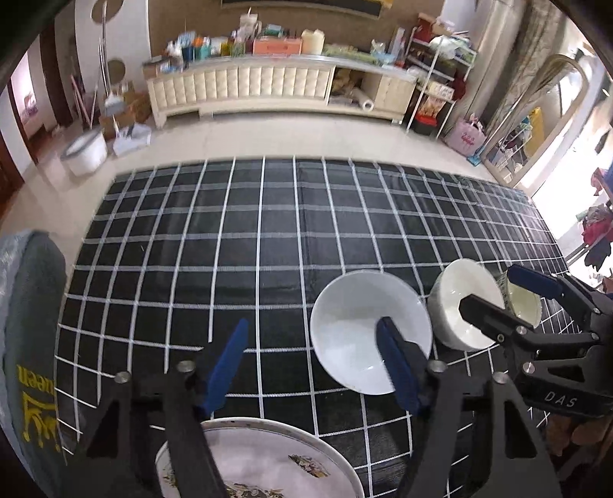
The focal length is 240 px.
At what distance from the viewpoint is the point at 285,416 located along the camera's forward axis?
0.188 meters

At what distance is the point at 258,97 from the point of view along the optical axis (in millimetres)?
1173

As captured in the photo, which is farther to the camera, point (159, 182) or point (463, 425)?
point (159, 182)

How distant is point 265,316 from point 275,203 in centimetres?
16.1

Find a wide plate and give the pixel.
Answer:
(268, 464)

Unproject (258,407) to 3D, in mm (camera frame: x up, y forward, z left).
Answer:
(-146, 190, 50)

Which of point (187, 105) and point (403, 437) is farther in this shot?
point (187, 105)

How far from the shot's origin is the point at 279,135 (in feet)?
3.817

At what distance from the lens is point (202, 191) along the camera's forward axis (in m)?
0.319

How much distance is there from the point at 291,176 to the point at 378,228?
0.157 meters

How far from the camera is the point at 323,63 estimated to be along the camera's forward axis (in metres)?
1.021

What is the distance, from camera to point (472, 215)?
0.379 meters

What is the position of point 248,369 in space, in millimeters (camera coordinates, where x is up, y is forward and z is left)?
(-112, 209, 60)

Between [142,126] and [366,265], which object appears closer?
[366,265]

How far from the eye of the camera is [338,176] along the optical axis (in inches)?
14.58

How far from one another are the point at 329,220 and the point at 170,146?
122.7 centimetres

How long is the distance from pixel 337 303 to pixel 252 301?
9.4 cm

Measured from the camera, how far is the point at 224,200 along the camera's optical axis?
314mm
